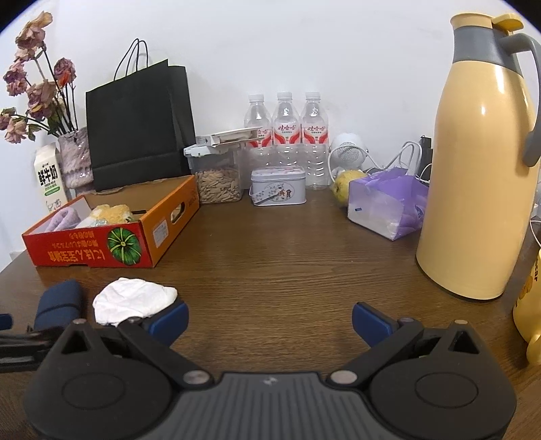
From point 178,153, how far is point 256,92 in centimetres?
22.9

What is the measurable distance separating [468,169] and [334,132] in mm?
405

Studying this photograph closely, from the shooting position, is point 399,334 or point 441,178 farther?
point 441,178

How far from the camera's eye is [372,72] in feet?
1.488

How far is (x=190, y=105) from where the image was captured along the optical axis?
51.5cm

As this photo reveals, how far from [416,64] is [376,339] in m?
0.660

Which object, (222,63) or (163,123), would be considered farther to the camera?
(222,63)

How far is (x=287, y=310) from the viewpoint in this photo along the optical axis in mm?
236

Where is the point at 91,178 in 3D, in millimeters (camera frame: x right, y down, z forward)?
(-451, -165, 496)

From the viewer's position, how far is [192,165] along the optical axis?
48.0 cm

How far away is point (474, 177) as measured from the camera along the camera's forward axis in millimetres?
171

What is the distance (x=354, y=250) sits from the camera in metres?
0.322

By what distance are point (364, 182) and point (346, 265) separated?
140mm

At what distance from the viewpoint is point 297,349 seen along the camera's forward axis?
19.5cm

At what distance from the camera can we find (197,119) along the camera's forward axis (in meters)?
0.535

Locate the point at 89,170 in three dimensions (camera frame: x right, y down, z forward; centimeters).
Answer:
(-45.6, -18.3, 48.7)

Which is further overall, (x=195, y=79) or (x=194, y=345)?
(x=195, y=79)

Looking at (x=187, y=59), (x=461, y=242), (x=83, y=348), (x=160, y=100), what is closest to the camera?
(x=83, y=348)

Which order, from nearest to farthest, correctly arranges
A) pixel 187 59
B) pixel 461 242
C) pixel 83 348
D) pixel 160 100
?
pixel 83 348, pixel 461 242, pixel 160 100, pixel 187 59

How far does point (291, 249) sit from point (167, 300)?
17.2 cm

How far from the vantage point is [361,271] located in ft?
0.924

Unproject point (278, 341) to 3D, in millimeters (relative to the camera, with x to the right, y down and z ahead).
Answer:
(6, 83, 203)

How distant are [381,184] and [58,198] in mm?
737
